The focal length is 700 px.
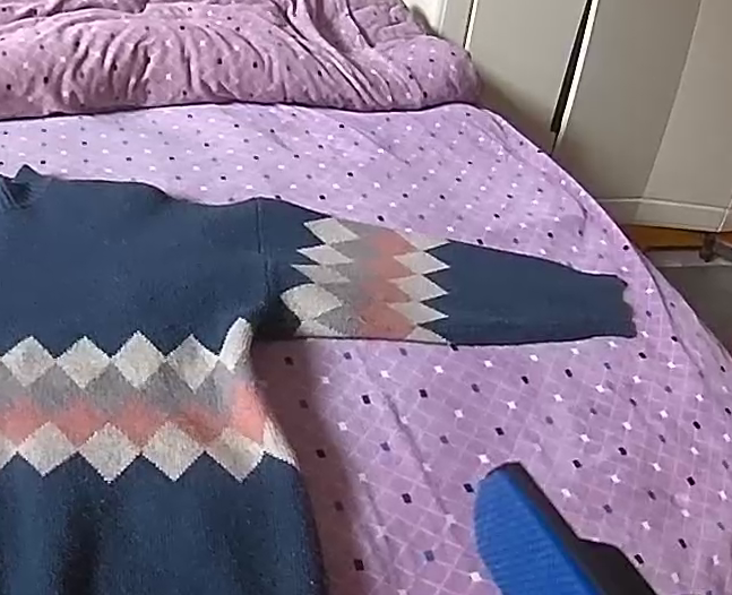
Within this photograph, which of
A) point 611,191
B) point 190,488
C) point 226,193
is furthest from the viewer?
point 611,191

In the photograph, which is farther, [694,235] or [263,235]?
[694,235]

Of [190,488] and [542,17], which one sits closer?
[190,488]

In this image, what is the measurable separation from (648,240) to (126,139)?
165.1 centimetres

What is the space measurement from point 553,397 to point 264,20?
74.5cm

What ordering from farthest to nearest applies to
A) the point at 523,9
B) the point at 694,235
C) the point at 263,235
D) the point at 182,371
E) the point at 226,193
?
the point at 694,235
the point at 523,9
the point at 226,193
the point at 263,235
the point at 182,371

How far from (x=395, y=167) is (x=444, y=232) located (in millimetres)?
155

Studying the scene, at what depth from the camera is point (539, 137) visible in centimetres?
163.4

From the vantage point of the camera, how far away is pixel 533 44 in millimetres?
1476

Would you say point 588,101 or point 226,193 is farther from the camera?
point 588,101

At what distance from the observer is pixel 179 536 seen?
1.311 ft

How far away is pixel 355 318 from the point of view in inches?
24.40

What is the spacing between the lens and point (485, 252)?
765mm

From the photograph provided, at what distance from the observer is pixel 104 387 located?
492 millimetres

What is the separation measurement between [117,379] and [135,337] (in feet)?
0.160

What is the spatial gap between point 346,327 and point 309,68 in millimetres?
533

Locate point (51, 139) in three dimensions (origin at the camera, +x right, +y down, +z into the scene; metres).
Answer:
(-0.394, -0.203, 0.807)

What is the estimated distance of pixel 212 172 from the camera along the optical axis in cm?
80.3

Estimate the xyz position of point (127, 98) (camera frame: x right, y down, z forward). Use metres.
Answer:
(-0.328, -0.281, 0.913)

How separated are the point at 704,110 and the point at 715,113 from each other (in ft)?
0.194

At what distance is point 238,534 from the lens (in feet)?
1.339

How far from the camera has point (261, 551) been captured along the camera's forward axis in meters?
0.401

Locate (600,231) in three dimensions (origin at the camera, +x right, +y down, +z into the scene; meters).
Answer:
(0.300, -0.078, 0.847)
